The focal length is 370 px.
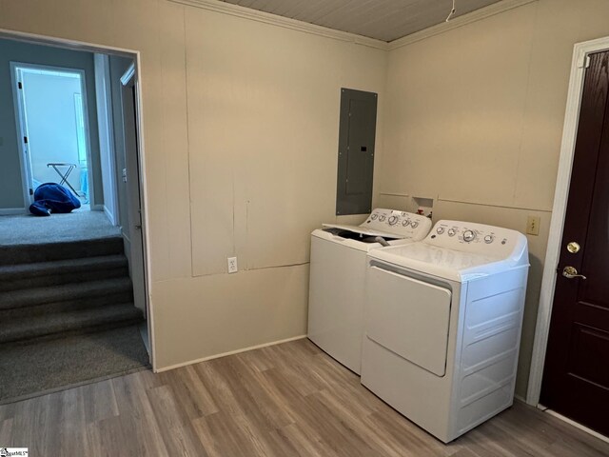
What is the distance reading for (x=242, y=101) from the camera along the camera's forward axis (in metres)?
2.55

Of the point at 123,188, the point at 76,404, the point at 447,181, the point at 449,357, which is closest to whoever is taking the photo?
the point at 449,357

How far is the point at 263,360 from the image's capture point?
2732mm

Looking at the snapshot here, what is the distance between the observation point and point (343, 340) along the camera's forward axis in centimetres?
266

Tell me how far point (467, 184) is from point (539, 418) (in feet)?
4.87

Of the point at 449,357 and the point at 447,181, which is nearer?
the point at 449,357

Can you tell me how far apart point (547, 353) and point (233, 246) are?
6.94 feet

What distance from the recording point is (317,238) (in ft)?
9.34

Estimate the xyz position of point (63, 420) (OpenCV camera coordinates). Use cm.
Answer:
(-133, 106, 202)

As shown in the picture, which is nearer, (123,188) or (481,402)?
(481,402)

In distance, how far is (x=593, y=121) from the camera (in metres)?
1.92

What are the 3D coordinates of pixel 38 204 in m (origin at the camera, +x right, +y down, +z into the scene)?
(-3.86, -0.35, 5.32)

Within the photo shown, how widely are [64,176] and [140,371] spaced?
639 centimetres

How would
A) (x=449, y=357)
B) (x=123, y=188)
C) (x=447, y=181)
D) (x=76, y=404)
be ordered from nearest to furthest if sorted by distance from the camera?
(x=449, y=357), (x=76, y=404), (x=447, y=181), (x=123, y=188)

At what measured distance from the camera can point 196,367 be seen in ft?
8.55

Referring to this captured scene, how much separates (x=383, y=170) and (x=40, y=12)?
2.53m

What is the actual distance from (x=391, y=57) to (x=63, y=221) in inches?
171

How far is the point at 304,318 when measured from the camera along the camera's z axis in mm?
3102

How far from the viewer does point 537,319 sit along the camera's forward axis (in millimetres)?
2193

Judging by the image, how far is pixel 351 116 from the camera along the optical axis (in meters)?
3.02

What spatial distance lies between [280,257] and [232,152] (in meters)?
0.88

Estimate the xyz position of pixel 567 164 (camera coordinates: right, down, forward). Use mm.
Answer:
(1439, -351, 2004)

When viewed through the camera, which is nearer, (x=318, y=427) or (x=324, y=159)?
(x=318, y=427)
